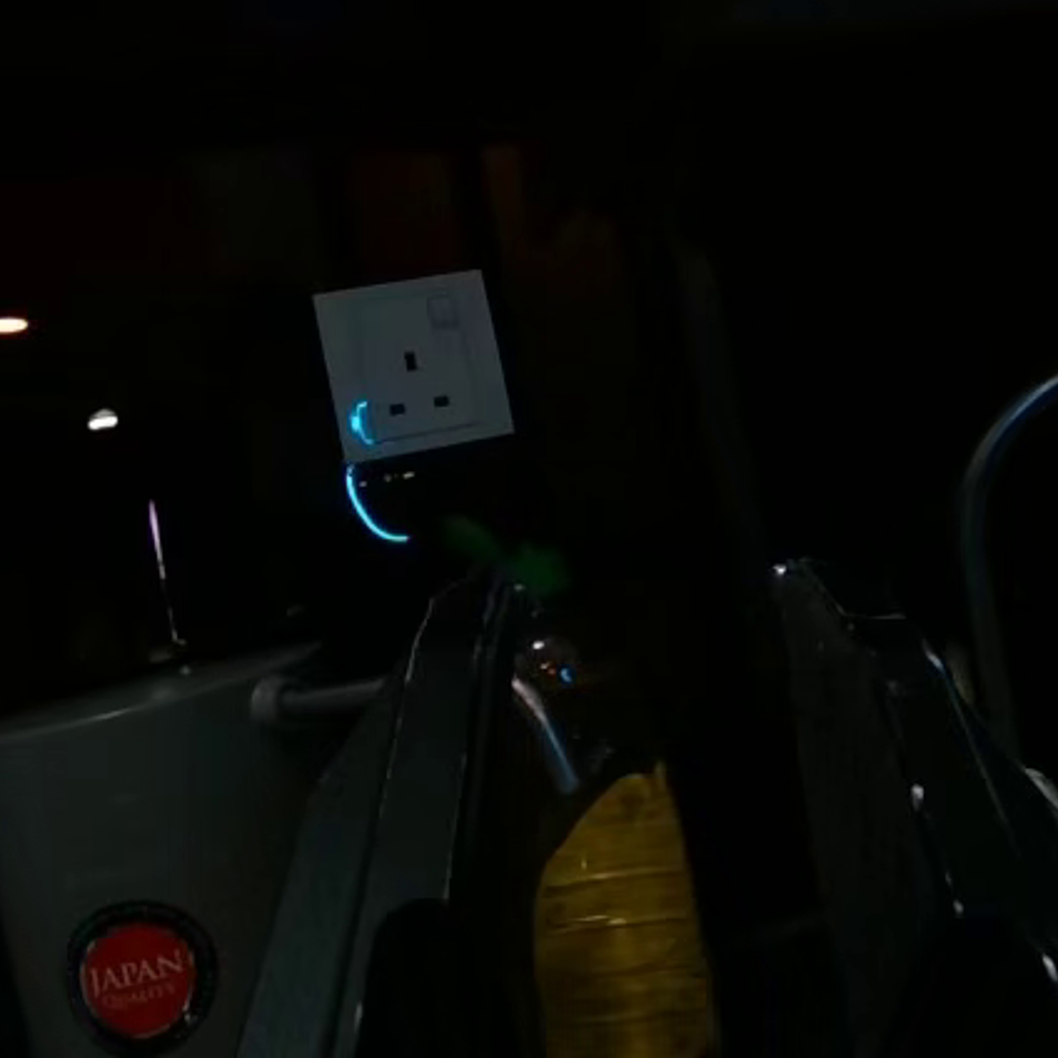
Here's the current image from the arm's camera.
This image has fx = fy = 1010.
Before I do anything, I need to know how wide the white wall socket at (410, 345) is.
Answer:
approximately 8.3 centimetres
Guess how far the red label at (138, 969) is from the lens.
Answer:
approximately 32.1 centimetres
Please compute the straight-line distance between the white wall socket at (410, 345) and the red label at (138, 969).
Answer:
approximately 29.0 centimetres
